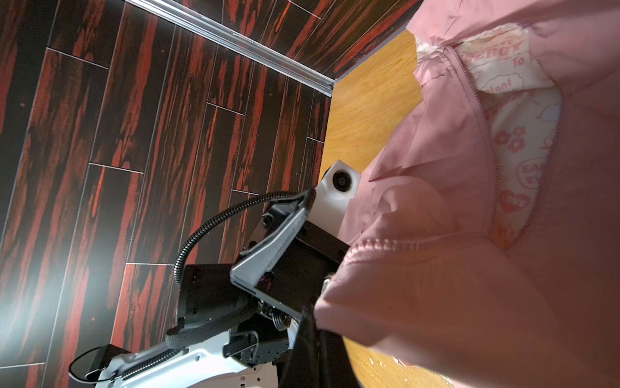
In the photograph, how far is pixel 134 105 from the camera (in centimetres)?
57.7

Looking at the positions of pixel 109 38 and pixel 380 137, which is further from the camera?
pixel 109 38

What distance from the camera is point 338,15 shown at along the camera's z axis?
0.521 m

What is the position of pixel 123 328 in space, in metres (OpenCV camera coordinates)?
(-0.516, 0.340, 0.579)

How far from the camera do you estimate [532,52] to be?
0.245 meters

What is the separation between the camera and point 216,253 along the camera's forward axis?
2.220 ft

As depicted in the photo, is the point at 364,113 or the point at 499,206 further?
the point at 364,113

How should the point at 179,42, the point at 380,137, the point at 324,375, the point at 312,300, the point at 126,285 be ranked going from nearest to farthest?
the point at 324,375 → the point at 312,300 → the point at 380,137 → the point at 126,285 → the point at 179,42

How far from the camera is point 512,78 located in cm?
26.2

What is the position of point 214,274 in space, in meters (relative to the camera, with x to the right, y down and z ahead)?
(-0.096, 0.074, 0.206)

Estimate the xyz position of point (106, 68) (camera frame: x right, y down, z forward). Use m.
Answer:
(-0.533, -0.293, 0.550)

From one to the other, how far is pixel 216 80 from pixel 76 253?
0.559m

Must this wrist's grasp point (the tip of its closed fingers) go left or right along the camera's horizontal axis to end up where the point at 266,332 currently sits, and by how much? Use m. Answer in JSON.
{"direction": "left", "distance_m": 0.054}

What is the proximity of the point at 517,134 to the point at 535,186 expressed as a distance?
0.214 feet

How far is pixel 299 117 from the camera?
79.2 cm

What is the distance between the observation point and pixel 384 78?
0.525 meters

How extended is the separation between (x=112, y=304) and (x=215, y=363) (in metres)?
0.529

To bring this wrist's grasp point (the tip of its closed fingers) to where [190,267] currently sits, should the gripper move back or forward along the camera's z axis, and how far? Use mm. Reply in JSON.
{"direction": "forward", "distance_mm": 107}

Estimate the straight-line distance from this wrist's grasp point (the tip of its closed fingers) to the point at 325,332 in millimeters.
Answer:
19

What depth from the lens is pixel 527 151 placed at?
258 mm

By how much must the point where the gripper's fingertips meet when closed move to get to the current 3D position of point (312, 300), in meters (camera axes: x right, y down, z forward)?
(-0.002, 0.023, 0.062)

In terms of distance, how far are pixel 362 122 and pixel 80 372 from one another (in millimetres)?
648

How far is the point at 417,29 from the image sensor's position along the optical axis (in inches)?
16.33

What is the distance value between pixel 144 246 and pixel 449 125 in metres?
0.755

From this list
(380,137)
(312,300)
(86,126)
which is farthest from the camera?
(86,126)

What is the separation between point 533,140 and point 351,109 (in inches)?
17.43

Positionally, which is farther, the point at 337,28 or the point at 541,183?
the point at 337,28
